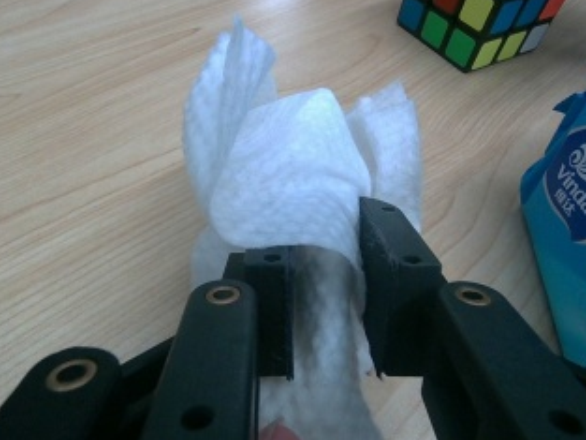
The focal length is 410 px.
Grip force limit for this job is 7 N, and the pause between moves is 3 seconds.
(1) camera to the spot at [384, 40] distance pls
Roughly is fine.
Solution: Estimated at 22 cm.
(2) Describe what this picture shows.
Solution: A black gripper holds a crumpled white tissue above a light wood-grain surface, with a colourful puzzle cube and a blue packet nearby.
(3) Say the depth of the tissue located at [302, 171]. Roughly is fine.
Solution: About 10 cm.
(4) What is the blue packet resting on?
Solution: A light wooden surface
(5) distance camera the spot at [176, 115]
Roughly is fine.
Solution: That's 17 cm.
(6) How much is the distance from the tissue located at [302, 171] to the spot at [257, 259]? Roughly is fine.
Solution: Roughly 3 cm in a straight line.
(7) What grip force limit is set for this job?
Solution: The grip force limit is 7 N.
